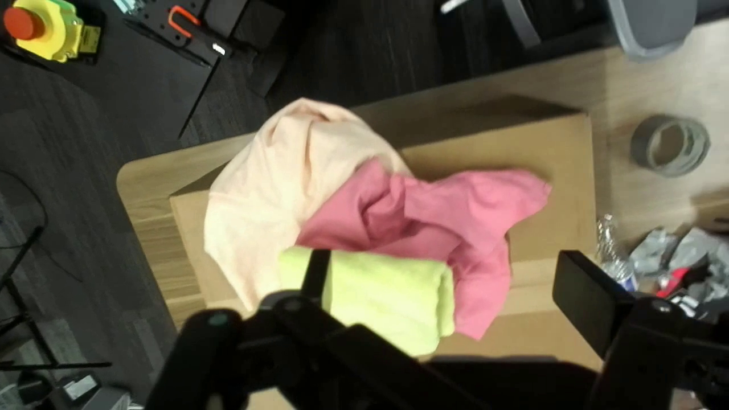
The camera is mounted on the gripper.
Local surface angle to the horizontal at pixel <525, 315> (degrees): 1
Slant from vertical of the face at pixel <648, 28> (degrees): 76
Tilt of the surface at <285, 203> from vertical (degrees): 73
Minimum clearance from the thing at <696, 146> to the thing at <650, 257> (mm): 103
